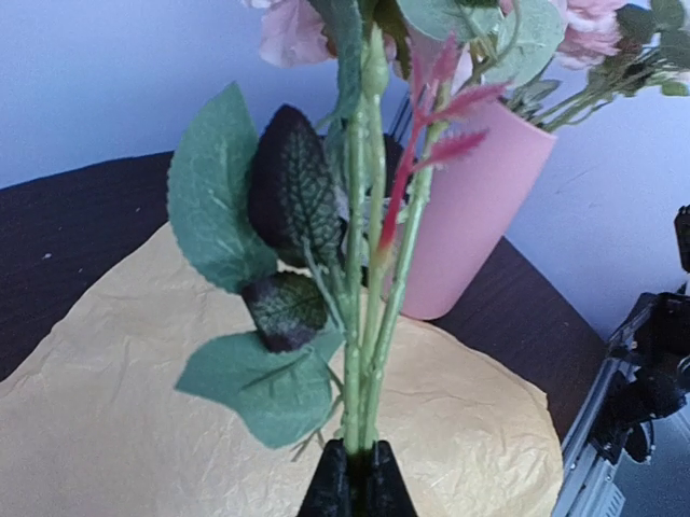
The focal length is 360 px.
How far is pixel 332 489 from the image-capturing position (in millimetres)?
68

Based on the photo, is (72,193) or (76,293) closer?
(76,293)

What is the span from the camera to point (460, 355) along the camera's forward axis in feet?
1.406

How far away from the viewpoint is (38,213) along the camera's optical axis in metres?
0.354

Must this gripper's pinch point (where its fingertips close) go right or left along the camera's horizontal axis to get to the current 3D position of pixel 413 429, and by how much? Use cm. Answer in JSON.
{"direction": "right", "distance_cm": 5.9}

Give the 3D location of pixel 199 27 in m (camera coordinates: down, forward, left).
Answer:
(-0.354, 0.419, 0.226)

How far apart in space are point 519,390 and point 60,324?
1.720ft

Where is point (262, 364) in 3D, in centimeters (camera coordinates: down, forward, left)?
(2.2, 8.1, 2.1)

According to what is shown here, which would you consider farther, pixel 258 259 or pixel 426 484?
pixel 426 484

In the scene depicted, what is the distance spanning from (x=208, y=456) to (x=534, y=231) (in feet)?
2.359

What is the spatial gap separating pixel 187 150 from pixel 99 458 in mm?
294

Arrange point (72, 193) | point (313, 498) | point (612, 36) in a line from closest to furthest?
point (313, 498)
point (612, 36)
point (72, 193)

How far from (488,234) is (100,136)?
0.554 meters

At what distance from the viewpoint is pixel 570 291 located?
67.8 centimetres

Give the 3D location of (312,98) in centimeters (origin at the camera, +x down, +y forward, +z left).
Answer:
(-33.5, 65.6, 8.3)

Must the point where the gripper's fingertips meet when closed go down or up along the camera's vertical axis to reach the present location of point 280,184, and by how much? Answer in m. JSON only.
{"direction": "up", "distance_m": 0.070}

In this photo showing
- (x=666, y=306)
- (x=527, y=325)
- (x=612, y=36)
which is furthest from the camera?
(x=527, y=325)

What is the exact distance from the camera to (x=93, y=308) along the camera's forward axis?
0.308m

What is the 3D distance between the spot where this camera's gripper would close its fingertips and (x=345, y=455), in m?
0.011

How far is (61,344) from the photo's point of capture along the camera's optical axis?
270 millimetres

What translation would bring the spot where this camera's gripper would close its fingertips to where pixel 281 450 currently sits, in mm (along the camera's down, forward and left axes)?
(107, 196, 65)

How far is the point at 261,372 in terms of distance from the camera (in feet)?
0.265

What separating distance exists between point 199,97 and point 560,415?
2.372ft

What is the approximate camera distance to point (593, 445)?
0.397 metres

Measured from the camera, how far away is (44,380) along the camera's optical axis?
24.0cm

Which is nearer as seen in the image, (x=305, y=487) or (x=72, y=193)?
(x=305, y=487)

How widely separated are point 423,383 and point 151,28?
582mm
